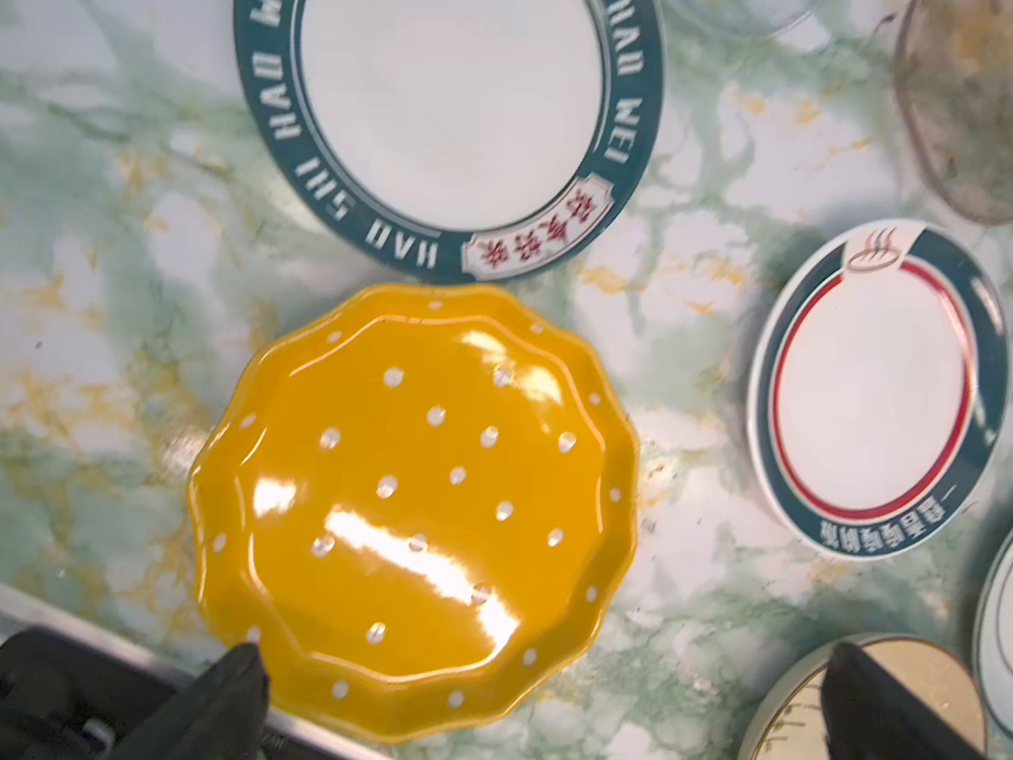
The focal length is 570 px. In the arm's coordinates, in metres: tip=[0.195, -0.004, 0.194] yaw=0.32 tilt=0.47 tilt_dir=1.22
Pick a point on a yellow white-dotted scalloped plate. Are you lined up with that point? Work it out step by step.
Yellow white-dotted scalloped plate: pixel (412, 479)
Where the gripper would land: (414, 426)
Offset right in the picture ≈ -0.001 m
Offset up in the picture ≈ -0.025 m
Picture right, in the arm's axes = (cos(yaw), sin(yaw)) = (cos(0.32), sin(0.32)) = (0.949, 0.315)
Picture up, in the arm's axes = (-sin(yaw), cos(yaw)) = (-0.315, 0.949)
Move = offset right · picture right + offset up · picture up = -0.001 · (0.949, 0.315) + (-0.025) · (-0.315, 0.949) = (0.007, -0.024) m
Target = tip + move = (0.195, -0.004) + (0.007, -0.024) = (0.202, -0.028) m
Distance to move = √(0.007² + (-0.024)²) = 0.025 m
Lined up (within 0.02 m)? 0.025 ≥ 0.02, so no
